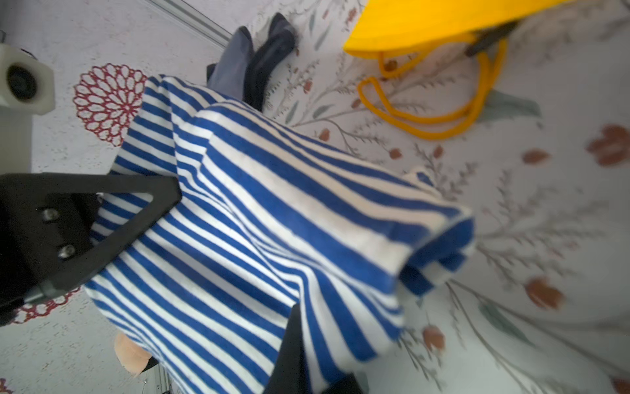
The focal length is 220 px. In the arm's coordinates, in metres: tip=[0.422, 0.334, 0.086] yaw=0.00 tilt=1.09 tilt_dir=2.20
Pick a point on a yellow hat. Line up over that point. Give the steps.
Yellow hat: pixel (397, 25)
Spot straight below the gripper: (395, 306)
Error right in the picture ≈ 0.036 m
Error up in the picture ≈ 0.172 m
Picture right, in the arm's axes = (cos(yaw), sin(yaw)) = (cos(0.00), sin(0.00)) = (1.000, 0.000)
Picture up, in the arm's axes = (-sin(yaw), cos(yaw)) = (0.000, 1.000)
Move = error right × picture right + error up × picture up = 0.036 × (1.000, 0.000) + 0.172 × (0.000, 1.000) = (0.036, 0.172) m
New position = tip + move = (0.422, 0.334) + (0.036, 0.172) = (0.458, 0.506) m
Distance to move = √(0.036² + 0.172²) = 0.176 m
Lined up already (within 0.02 m)? 0.176 ≥ 0.02, so no
